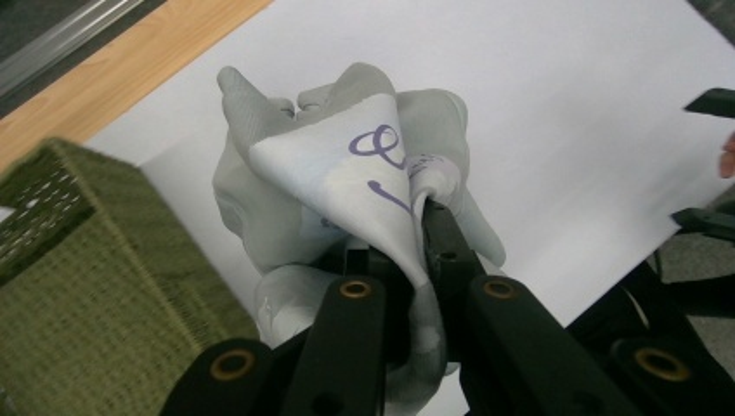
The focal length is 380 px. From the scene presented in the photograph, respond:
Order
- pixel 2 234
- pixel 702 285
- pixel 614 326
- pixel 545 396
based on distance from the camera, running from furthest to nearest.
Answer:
pixel 702 285, pixel 614 326, pixel 2 234, pixel 545 396

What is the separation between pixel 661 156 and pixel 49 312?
0.69 metres

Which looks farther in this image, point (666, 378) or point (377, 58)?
point (377, 58)

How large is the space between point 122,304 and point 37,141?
0.22m

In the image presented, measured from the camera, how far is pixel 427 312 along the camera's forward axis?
80 millimetres

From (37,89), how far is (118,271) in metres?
0.29

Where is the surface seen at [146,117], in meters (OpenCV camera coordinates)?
(-0.250, -0.103, 0.423)

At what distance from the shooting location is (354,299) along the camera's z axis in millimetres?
71

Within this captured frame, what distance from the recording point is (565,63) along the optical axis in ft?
1.42

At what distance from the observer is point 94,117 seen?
0.43 metres

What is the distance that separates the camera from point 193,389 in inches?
2.04

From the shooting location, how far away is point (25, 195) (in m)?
0.34

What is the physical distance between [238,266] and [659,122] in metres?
0.50

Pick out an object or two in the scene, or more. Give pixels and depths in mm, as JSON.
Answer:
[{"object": "T-shirt", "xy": [347, 174], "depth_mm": 95}, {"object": "basket", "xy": [89, 295], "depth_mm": 400}]

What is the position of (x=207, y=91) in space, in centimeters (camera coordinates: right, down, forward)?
(-18.3, -13.4, 42.7)

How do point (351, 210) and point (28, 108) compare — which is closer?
point (351, 210)

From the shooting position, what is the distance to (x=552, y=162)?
1.386 ft

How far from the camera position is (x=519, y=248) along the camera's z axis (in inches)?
16.27
